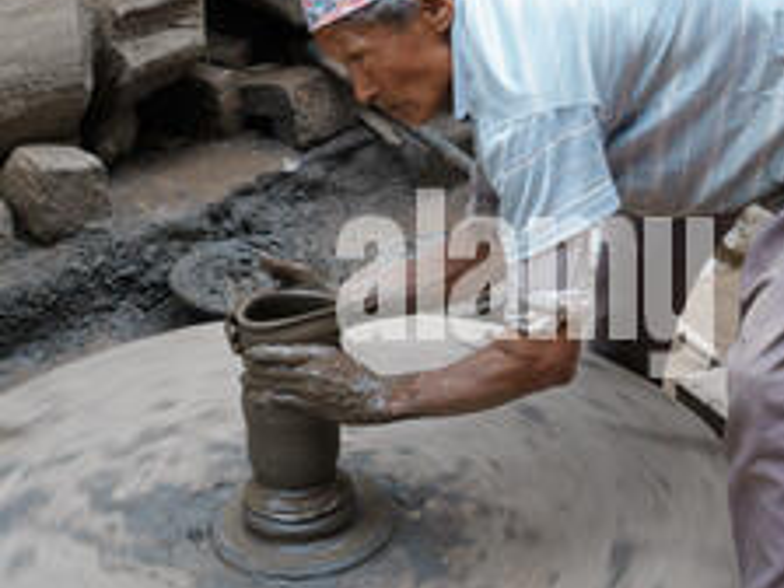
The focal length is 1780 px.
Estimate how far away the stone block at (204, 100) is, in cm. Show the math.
Opposite edges: (153, 109), (244, 109)
Real size ≈ 24.8 cm
Size in pixels = 244 − 153 = 91 px
Distance from the camera = focal length × real size ÷ size in pixels = 1780 × 24.8 ÷ 91 = 485.1 cm
